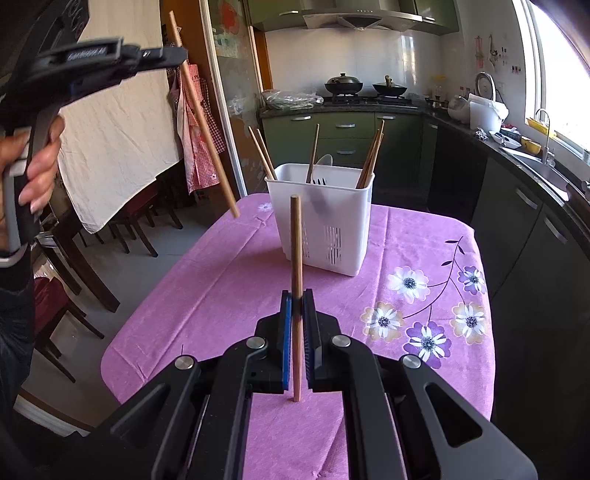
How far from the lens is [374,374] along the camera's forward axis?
0.061 meters

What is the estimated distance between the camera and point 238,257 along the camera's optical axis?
425 mm

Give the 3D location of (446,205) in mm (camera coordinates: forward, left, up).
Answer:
(1197, -981, 246)

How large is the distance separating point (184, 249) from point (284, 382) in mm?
1812

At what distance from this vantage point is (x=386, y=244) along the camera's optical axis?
15.55 inches

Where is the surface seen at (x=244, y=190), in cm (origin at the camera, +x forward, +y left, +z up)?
(137.6, 30.5, 33.1)

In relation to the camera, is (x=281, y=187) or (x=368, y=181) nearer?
(x=368, y=181)

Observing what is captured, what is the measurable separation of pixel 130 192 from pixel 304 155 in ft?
4.363

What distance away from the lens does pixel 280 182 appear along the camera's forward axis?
29.0 centimetres

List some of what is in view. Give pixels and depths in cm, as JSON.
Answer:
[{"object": "white slotted plastic utensil caddy", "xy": [325, 218], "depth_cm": 29.6}, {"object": "pink flowered cloth", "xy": [229, 281], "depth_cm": 38.0}]

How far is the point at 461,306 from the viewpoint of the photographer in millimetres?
268

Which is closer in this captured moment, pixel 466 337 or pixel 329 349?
pixel 329 349

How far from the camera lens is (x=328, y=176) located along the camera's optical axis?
31.3 centimetres

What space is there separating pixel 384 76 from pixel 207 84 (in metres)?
1.595

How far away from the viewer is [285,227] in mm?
346

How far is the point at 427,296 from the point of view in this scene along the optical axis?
29.7cm

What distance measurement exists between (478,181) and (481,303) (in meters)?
0.887

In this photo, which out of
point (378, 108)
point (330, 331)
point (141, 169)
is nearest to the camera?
point (330, 331)
